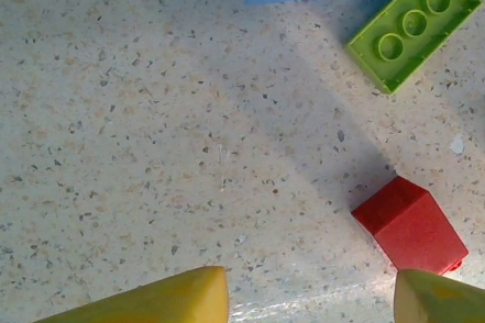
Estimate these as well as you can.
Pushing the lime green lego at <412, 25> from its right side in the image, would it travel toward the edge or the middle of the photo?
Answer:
the middle
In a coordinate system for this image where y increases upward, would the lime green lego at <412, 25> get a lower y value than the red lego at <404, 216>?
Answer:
no
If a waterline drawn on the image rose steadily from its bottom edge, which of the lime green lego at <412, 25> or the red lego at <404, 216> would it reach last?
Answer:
the lime green lego
